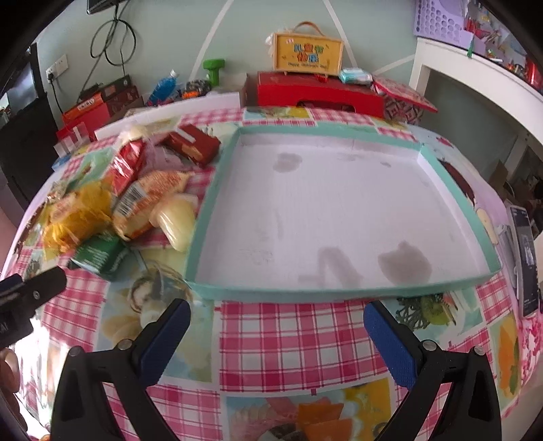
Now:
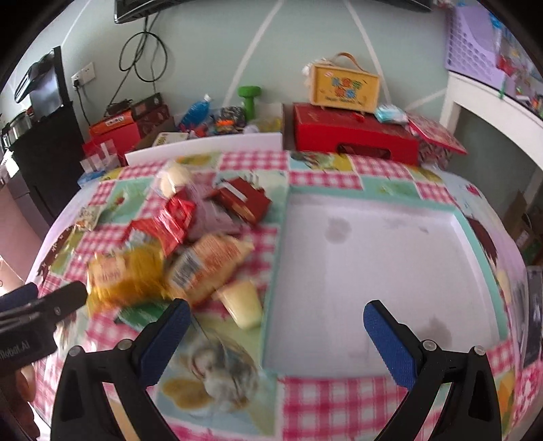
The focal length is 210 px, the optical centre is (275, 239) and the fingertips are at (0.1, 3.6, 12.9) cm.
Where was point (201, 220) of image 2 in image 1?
[150, 162]
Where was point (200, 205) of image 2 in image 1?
[152, 150]
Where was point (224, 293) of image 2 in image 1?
[160, 214]
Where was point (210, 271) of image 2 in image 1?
[152, 200]
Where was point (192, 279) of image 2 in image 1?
[133, 206]
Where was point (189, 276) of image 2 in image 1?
[132, 204]
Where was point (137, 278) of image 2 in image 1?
[84, 208]
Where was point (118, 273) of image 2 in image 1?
[69, 206]
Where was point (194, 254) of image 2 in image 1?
[138, 186]
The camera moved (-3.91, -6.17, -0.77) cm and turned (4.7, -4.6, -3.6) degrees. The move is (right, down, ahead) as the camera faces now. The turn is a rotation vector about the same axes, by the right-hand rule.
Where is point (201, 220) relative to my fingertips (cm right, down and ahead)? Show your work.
In image 1: (150, 162)
Lens distortion: too large to triangulate
Depth by eye ≈ 22.9 cm
Right of the camera ≈ -8.5 cm
Down from the camera ≈ -2.1 cm
From the fingertips = (right, down, depth) − fingertips = (-8.5, -2.1, 22.9) − (0.1, 3.6, 12.9) = (-8.6, -5.7, 10.0) cm
Would closing now pinch that exact spot? no
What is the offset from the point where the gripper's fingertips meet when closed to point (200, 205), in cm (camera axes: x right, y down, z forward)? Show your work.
In image 1: (152, 150)
Lens distortion: too large to triangulate
Depth by eye ≈ 24.0 cm
Right of the camera ≈ -9.0 cm
Down from the camera ≈ -4.1 cm
From the fingertips = (right, down, depth) − fingertips = (-9.0, -4.1, 24.0) − (0.1, 3.6, 12.9) = (-9.1, -7.7, 11.1) cm
Would closing now pinch that exact spot? no
